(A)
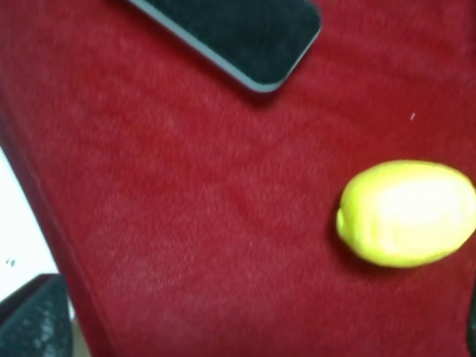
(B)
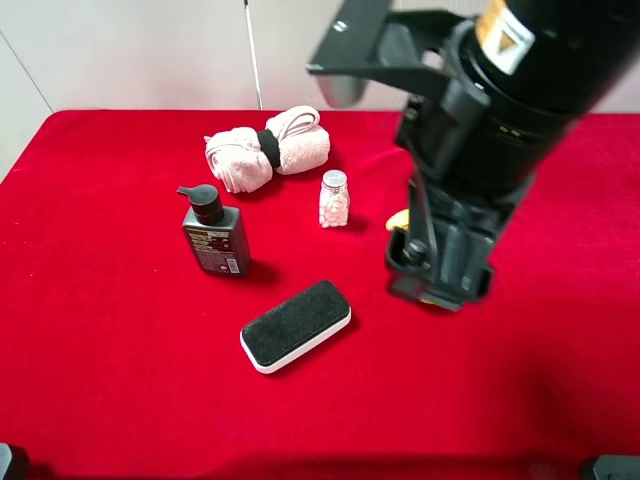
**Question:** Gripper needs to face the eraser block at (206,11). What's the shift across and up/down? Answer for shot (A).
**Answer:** 2.1 centimeters left, 4.0 centimeters up.

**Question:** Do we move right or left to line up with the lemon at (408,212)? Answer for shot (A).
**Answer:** Right.

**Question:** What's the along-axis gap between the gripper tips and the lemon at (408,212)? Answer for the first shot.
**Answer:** Approx. 16.3 centimeters.

